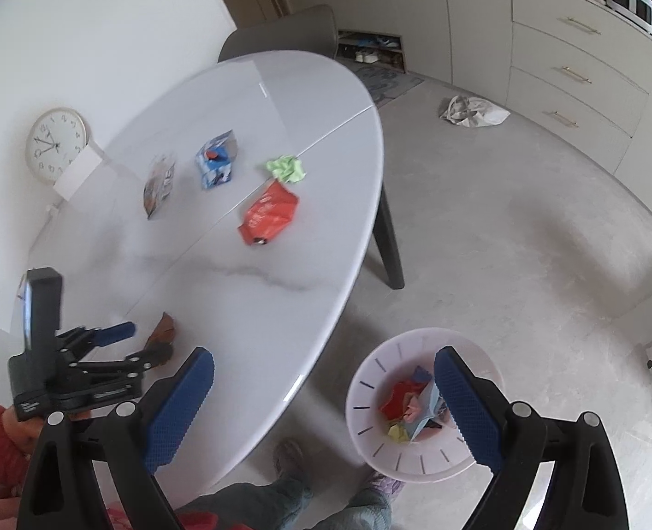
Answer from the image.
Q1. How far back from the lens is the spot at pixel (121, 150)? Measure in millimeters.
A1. 622 mm.

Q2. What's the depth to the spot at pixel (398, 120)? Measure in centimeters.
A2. 145.2 cm.

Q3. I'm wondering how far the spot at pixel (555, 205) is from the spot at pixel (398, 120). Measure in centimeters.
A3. 97.0 cm.

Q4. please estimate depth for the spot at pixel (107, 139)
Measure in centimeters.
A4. 68.9 cm.

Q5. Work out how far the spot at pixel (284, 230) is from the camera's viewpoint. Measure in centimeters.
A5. 30.1 cm.

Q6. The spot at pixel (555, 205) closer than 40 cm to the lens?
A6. Nope.

